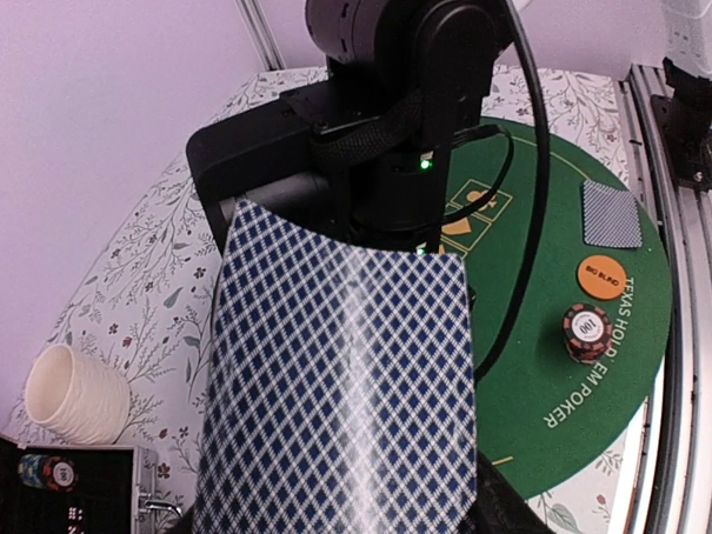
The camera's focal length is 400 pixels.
nearer the camera, point (445, 527) or point (240, 208): point (445, 527)
nearer the camera, point (600, 373) or point (352, 15): point (352, 15)
nearer the camera, point (354, 148) or point (55, 107): point (354, 148)
point (600, 373) / point (352, 15) distance: 0.309 m
distance from camera to point (458, 115): 0.145 m
measured distance point (240, 208) to point (445, 527): 0.081 m
